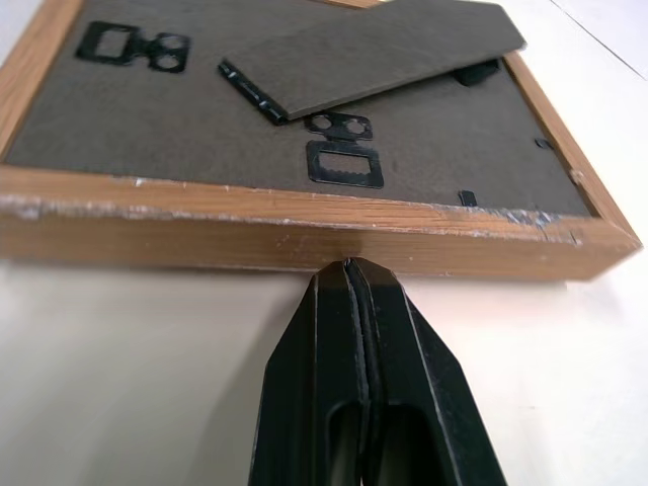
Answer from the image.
How far does the camera sit from the spot at (x=226, y=380)? Roughly is fine. Reply in plain English.
Along the camera's viewing axis, the spot at (x=226, y=380) is 90 mm out.
Tell which is farther away: the spot at (x=224, y=277) or the spot at (x=484, y=319). Reply in plain English.
Comparing the spot at (x=484, y=319) and the spot at (x=224, y=277), the more distant object is the spot at (x=484, y=319).
From this vantage point, how far off is the spot at (x=268, y=205)? Roughly is fine. Reply in plain English.
The range from the camera to the spot at (x=268, y=205) is 86 mm.
How far is the spot at (x=220, y=336) from me, looking through this camera? Roughly is fine. Reply in plain English.
The camera sees the spot at (x=220, y=336) at a depth of 96 mm.
Which sits closer to the camera, the spot at (x=498, y=17) or the spot at (x=552, y=335), in this frame? Reply in plain English.
Of the two, the spot at (x=498, y=17) and the spot at (x=552, y=335), the one nearest the camera is the spot at (x=552, y=335).
Distance, the spot at (x=484, y=319) to the spot at (x=224, y=277)? Roughly is fine. Reply in plain English.
From the spot at (x=484, y=319) to the spot at (x=224, y=277) it is 80 mm.
